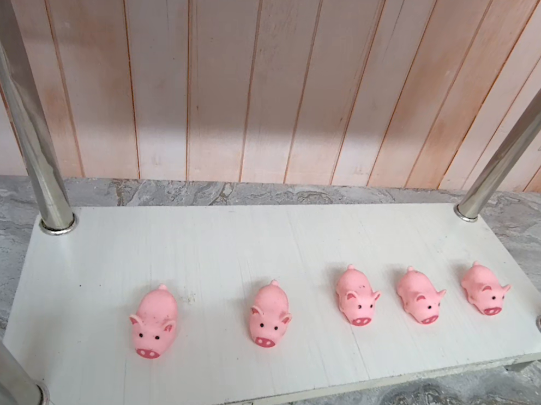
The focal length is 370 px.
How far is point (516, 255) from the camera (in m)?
0.521
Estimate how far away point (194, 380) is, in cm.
26.6
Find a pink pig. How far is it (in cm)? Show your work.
Position in the image: (155, 317)
Endpoints: (131, 321), (176, 321)
Size in pixels = 176 - 131 = 45 px
True size ≈ 3.1 cm
Depth = focal length · true size / size in pixels = 370 · 3.1 / 45 = 25.5 cm
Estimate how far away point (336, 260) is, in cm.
36.4
